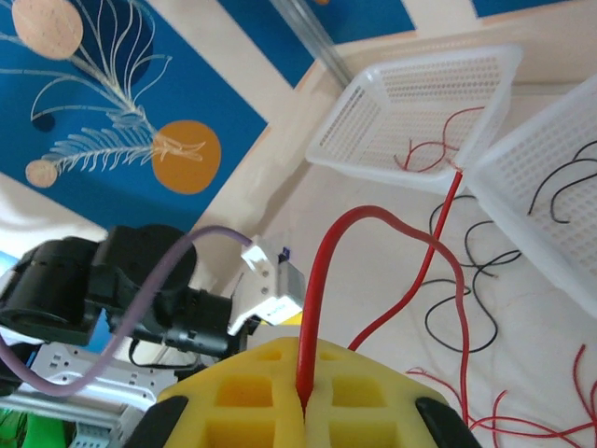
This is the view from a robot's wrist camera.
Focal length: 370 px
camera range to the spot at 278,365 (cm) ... 7.6
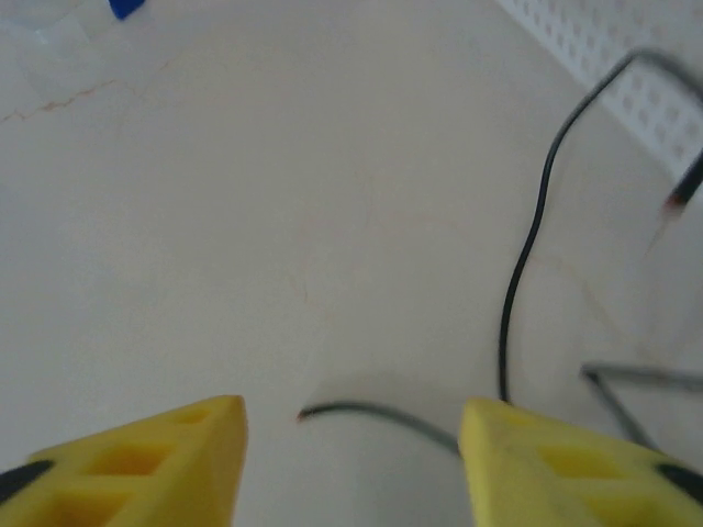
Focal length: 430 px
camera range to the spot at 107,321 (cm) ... 18.9
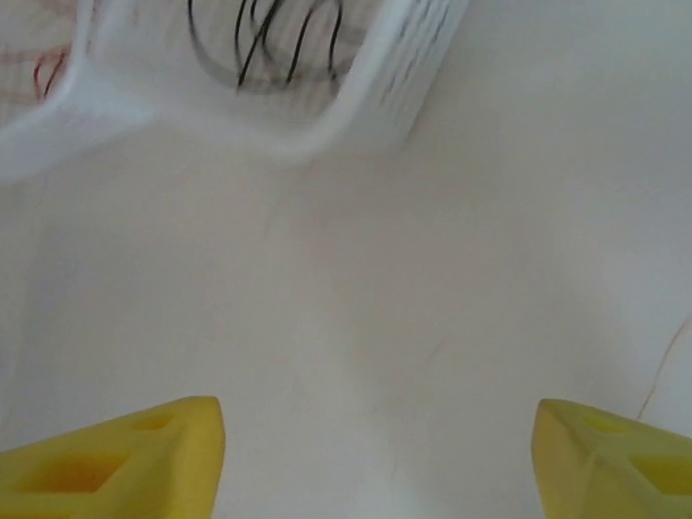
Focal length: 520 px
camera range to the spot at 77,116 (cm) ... 44.4
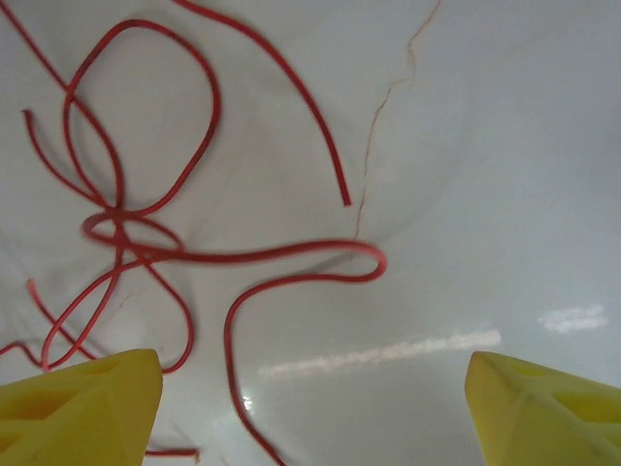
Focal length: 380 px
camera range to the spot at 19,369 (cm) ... 26.0
